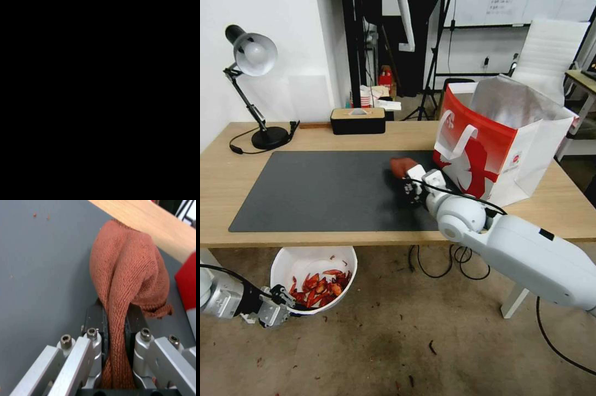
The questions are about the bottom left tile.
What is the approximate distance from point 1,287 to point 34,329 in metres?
0.063

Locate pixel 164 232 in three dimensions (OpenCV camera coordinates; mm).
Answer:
(189, -139, 371)

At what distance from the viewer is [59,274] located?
0.656ft

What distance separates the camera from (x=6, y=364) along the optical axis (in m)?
0.129

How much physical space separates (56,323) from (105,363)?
0.273 ft

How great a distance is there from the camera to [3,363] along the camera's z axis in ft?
0.423

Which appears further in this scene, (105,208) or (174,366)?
(105,208)

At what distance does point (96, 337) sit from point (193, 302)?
0.614 ft

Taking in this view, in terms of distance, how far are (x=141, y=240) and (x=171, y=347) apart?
0.074m

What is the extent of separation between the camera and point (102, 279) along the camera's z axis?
119mm

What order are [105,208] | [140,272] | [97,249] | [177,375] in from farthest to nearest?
1. [105,208]
2. [97,249]
3. [140,272]
4. [177,375]

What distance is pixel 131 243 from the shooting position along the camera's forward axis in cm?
11.6

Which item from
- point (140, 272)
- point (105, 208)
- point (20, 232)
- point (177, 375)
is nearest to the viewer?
point (177, 375)

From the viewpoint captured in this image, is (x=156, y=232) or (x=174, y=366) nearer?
(x=174, y=366)

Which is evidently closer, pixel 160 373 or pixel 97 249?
pixel 160 373

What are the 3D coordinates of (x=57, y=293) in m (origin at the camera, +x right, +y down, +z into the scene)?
(-0.054, -0.004, 0.183)

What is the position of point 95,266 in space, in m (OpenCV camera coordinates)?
(-0.002, -0.023, 0.130)

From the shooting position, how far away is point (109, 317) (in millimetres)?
107

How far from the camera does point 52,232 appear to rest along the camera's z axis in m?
0.244

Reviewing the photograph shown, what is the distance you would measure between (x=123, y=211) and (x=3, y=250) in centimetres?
30.4

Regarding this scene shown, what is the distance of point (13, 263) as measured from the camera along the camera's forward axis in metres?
0.189

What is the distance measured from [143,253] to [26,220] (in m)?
0.226

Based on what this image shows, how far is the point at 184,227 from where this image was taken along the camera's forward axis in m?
0.432
